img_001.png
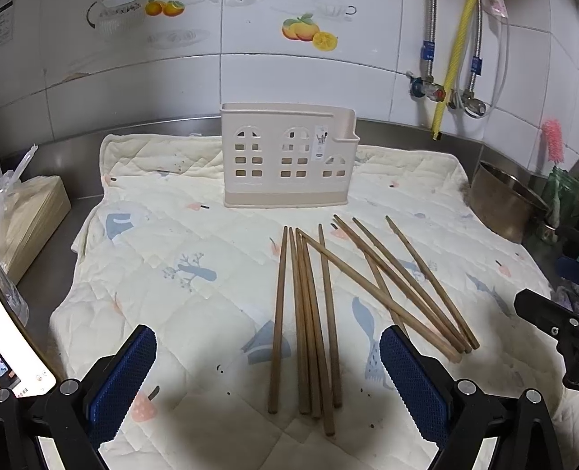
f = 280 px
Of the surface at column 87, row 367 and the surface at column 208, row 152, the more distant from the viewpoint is the surface at column 208, row 152.
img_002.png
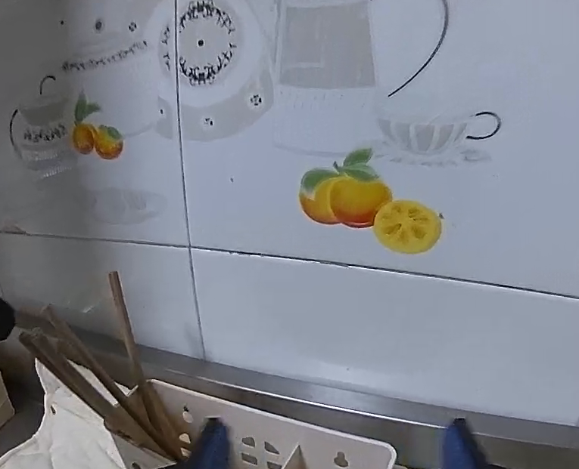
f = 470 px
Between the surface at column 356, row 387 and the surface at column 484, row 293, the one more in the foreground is the surface at column 484, row 293.
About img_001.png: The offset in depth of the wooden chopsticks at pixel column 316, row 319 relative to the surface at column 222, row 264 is -2.1 inches.
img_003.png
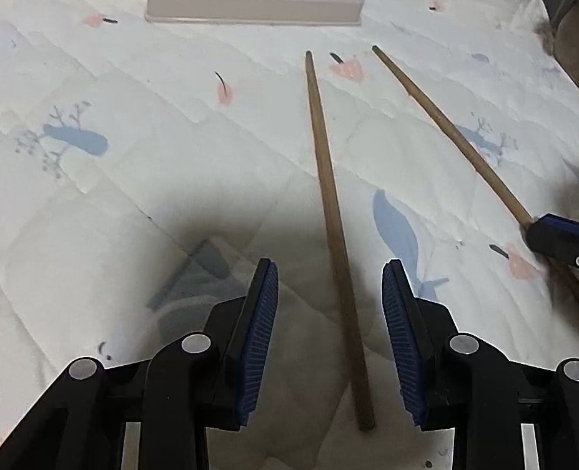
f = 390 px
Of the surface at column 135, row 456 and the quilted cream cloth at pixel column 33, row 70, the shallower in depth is the surface at column 135, row 456.
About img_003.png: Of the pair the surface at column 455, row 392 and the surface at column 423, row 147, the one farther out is the surface at column 423, row 147.
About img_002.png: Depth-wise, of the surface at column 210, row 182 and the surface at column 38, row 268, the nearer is the surface at column 210, row 182.
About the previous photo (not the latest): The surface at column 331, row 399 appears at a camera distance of 14.1 inches.
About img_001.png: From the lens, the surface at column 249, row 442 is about 6.0 inches away.
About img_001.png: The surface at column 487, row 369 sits 7.9 inches from the camera.
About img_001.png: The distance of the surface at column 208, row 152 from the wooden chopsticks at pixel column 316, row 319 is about 12.4 inches.
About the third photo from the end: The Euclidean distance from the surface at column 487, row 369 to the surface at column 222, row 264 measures 12.1 inches.
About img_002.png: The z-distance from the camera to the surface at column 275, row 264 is 14.0 inches.
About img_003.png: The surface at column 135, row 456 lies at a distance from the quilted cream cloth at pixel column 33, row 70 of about 9.5 inches.
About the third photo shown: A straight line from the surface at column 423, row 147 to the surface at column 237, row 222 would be 4.9 inches long.
